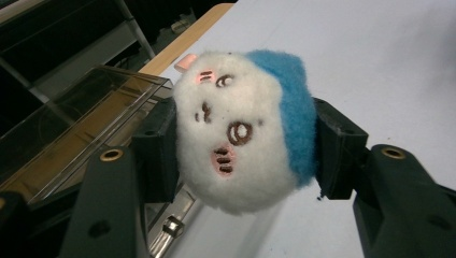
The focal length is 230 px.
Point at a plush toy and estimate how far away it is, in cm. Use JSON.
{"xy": [244, 138], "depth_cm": 7.4}
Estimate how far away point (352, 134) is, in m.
0.072
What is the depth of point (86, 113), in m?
0.274
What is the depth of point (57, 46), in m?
1.317
